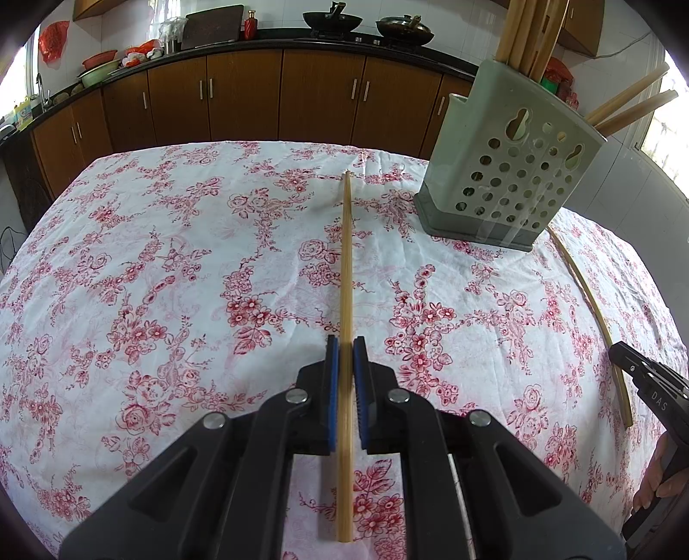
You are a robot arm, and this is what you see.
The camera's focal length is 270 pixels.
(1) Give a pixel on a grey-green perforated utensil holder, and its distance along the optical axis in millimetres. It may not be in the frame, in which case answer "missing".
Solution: (508, 172), 156mm
